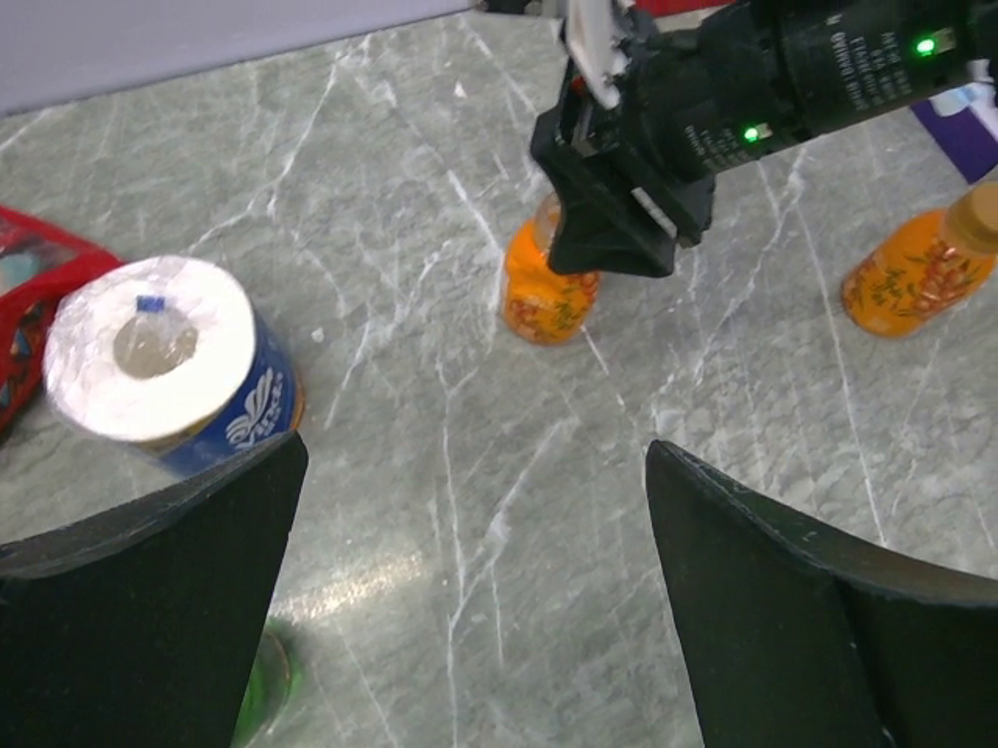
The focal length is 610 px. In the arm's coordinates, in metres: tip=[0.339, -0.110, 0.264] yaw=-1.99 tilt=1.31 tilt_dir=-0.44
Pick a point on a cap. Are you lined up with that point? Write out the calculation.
Cap: pixel (972, 218)
Where the gripper would land, going straight down: (459, 573)
Offset right in the image ≈ 0.299 m
Offset up in the image ≈ 0.194 m
Image right, in the arm's axes = (cos(yaw), sin(yaw)) = (cos(-1.99), sin(-1.99)) = (-0.407, -0.913)
Image up, in the arm's axes = (-sin(yaw), cos(yaw)) = (0.913, -0.407)
Move = offset right * image right + offset up * image up = 0.299 * (-0.407, -0.913) + 0.194 * (0.913, -0.407) = (0.055, -0.352) m
New position = tip + move = (0.339, -0.110) + (0.055, -0.352) = (0.394, -0.462) m
Length of the move = sqrt(0.055^2 + (-0.352)^2) = 0.356 m
Lined up (within 0.02 m)? 0.356 >= 0.02, so no
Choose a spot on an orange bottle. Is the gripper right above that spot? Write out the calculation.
Orange bottle: pixel (546, 307)
Where the gripper would land, going straight down: (459, 573)
Offset right in the image ≈ 0.050 m
Offset up in the image ≈ 0.159 m
Image right, in the arm's axes = (cos(yaw), sin(yaw)) = (cos(-1.99), sin(-1.99)) = (-0.407, -0.913)
Image up, in the arm's axes = (-sin(yaw), cos(yaw)) = (0.913, -0.407)
Move = offset right * image right + offset up * image up = 0.050 * (-0.407, -0.913) + 0.159 * (0.913, -0.407) = (0.125, -0.110) m
New position = tip + move = (0.339, -0.110) + (0.125, -0.110) = (0.464, -0.220) m
Length of the move = sqrt(0.125^2 + (-0.110)^2) = 0.167 m
Lined up (within 0.02 m)? 0.167 >= 0.02, so no
